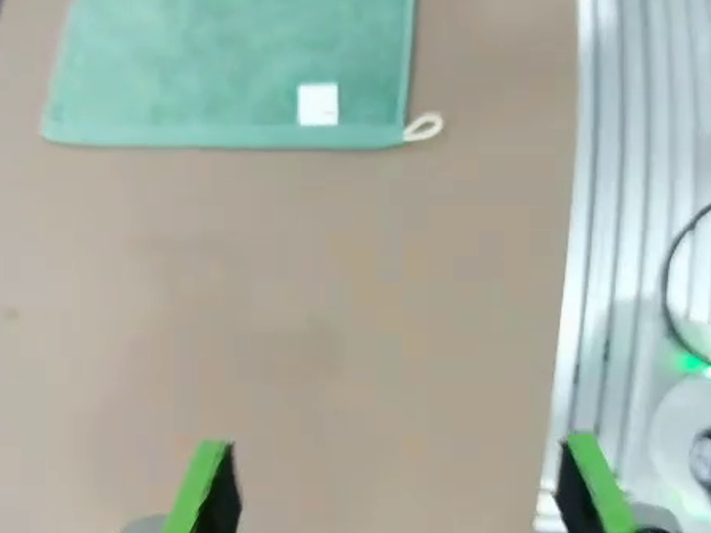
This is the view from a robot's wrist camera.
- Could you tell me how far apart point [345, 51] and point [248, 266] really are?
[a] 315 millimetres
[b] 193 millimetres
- b
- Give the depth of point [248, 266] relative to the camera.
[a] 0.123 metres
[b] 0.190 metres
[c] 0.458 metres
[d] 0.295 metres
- c
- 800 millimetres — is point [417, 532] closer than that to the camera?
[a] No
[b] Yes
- b
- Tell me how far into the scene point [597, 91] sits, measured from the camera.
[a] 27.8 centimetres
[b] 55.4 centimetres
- b
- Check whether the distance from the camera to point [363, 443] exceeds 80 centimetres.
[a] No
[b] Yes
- a
